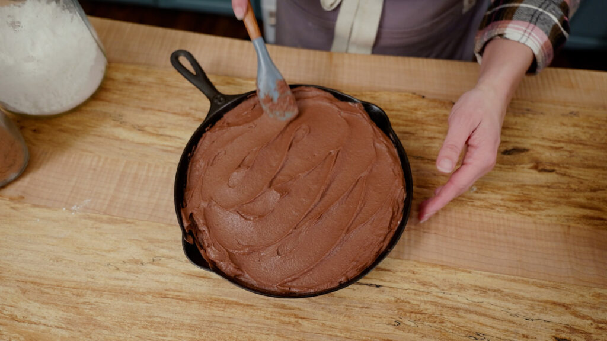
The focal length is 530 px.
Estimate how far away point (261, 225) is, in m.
0.559
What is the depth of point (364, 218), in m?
0.562
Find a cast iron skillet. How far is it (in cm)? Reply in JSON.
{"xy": [216, 115], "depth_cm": 63.6}
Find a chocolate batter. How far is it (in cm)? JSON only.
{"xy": [294, 195], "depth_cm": 57.3}
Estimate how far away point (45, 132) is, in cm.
67.9
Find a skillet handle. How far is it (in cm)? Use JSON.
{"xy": [197, 77], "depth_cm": 66.1}
